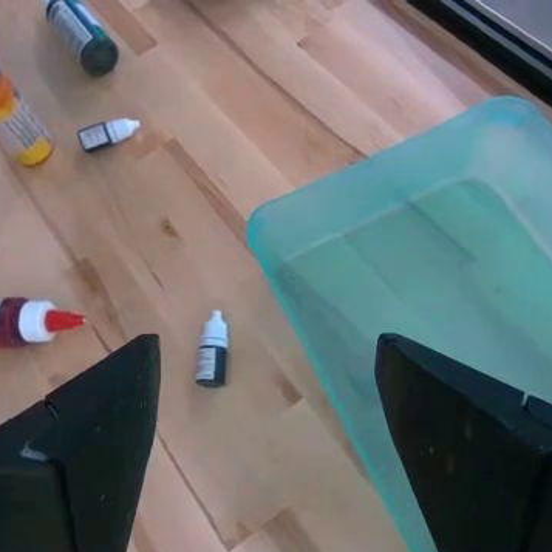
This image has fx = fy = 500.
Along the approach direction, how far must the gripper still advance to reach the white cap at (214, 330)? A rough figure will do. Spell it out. Twenty centimetres.
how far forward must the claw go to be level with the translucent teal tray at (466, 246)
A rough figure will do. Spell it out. Twenty-three centimetres.
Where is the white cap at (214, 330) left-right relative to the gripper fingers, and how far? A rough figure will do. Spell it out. Two centimetres left.
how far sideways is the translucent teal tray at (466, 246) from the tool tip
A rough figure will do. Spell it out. Fifteen centimetres right.
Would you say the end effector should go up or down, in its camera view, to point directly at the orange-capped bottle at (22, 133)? Up.
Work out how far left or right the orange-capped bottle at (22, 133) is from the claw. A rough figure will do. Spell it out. Seventeen centimetres left.
